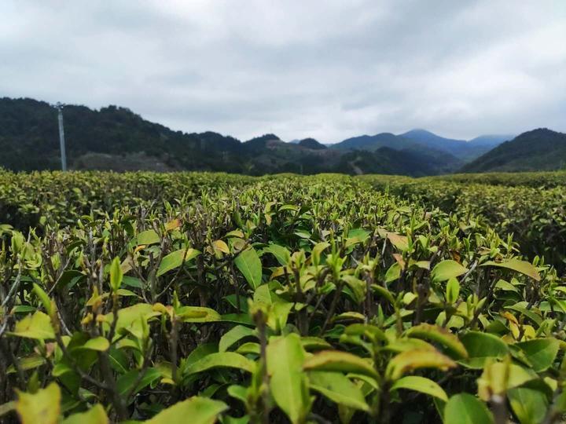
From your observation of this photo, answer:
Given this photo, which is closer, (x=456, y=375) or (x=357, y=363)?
(x=357, y=363)

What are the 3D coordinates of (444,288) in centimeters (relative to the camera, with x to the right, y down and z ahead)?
(64, 30, 156)

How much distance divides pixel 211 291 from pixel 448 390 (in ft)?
3.15

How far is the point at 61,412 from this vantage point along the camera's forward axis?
0.96 meters

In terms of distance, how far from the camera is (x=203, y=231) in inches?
76.6

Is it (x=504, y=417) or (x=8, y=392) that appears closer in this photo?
(x=504, y=417)

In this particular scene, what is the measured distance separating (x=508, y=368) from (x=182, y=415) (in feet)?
2.02

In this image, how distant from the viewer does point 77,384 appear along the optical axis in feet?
3.33

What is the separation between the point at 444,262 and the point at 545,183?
1616 centimetres

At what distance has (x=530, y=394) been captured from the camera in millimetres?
917

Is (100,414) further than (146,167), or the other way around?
(146,167)

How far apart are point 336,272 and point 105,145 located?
8612 centimetres

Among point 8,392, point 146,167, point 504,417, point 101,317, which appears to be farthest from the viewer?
point 146,167

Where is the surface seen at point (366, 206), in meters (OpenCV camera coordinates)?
(0.65, -0.05, 3.08)

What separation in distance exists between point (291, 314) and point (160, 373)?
48 cm

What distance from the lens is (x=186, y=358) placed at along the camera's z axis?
4.46 ft

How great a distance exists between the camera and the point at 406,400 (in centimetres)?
103

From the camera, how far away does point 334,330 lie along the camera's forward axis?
4.10 feet

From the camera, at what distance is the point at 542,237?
5.16 meters

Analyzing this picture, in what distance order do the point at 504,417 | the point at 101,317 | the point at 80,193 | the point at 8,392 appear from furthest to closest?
the point at 80,193, the point at 8,392, the point at 101,317, the point at 504,417

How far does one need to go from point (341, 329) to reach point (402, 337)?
0.89ft

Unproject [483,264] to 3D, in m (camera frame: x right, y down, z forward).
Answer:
(0.80, 0.21, 1.58)

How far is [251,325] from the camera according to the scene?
4.46ft
